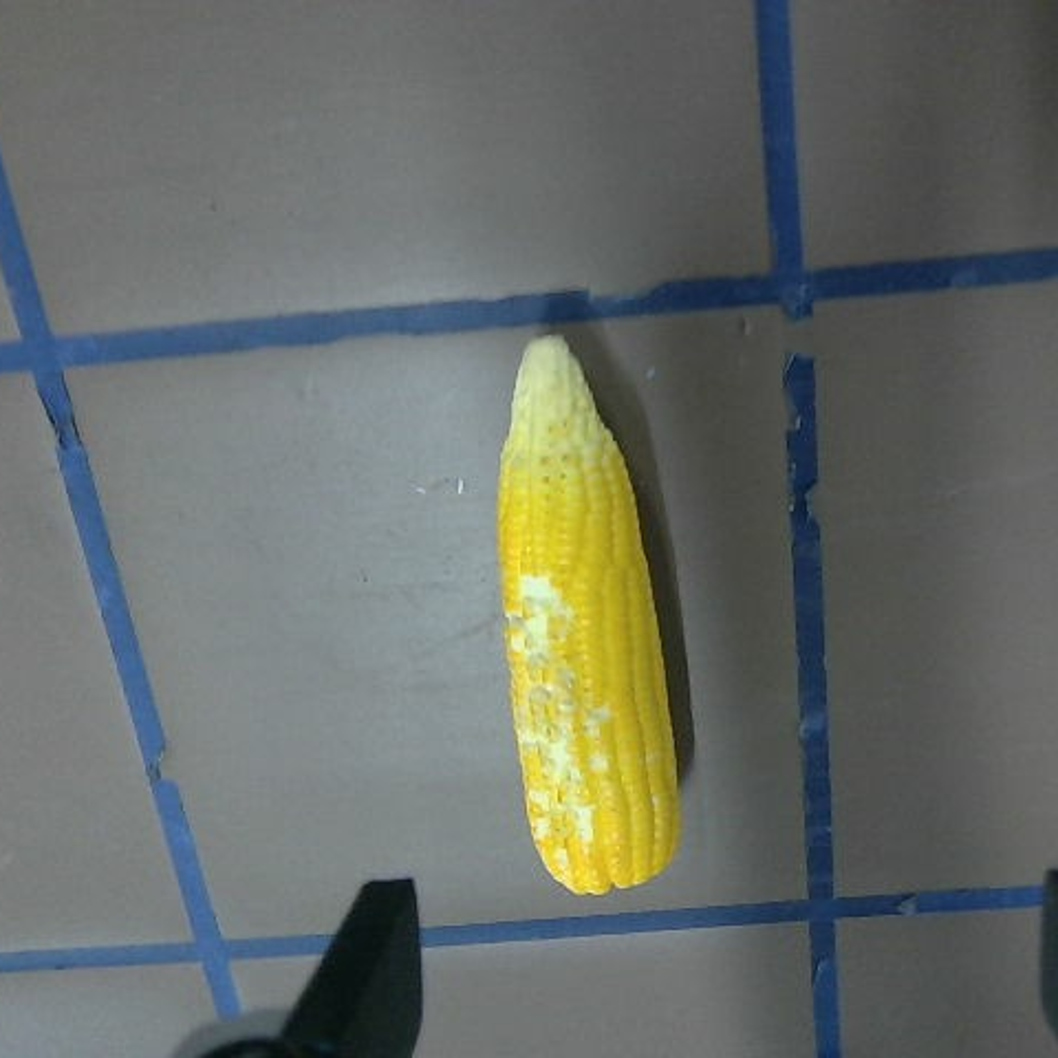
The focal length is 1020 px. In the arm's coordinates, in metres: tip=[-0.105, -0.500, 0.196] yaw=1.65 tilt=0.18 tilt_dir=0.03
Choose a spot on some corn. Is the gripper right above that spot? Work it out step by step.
Corn: at (596, 743)
Spot straight below the gripper: (687, 541)
Offset right in the image ≈ -0.030 m
Offset up in the image ≈ -0.052 m
Image right, in the arm's axes = (cos(yaw), sin(yaw)) = (cos(1.65), sin(1.65)) = (-0.079, 0.997)
Image up, in the arm's axes = (-sin(yaw), cos(yaw)) = (-0.997, -0.079)
Move = offset right × image right + offset up × image up = -0.030 × (-0.079, 0.997) + (-0.052) × (-0.997, -0.079) = (0.054, -0.026) m
Target = tip + move = (-0.105, -0.500) + (0.054, -0.026) = (-0.051, -0.526) m
Length of the move = √(0.054² + (-0.026)²) = 0.060 m
Lined up (within 0.02 m)? 0.060 ≥ 0.02, so no
